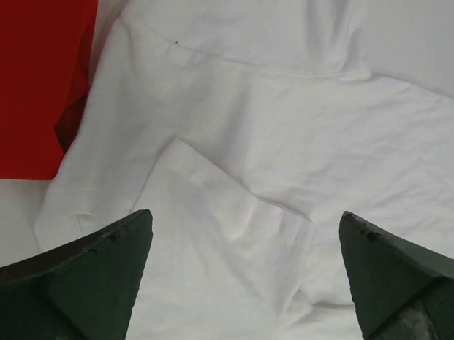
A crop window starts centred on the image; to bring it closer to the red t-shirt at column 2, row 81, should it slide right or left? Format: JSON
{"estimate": "left"}

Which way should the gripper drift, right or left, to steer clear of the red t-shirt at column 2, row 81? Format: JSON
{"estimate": "right"}

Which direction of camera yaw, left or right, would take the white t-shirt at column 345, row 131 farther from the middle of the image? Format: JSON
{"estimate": "left"}

